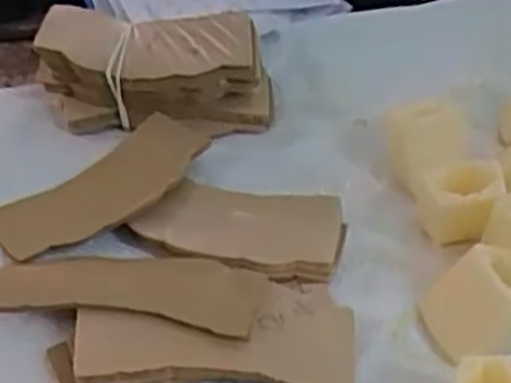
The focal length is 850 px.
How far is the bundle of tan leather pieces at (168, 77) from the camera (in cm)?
45.8
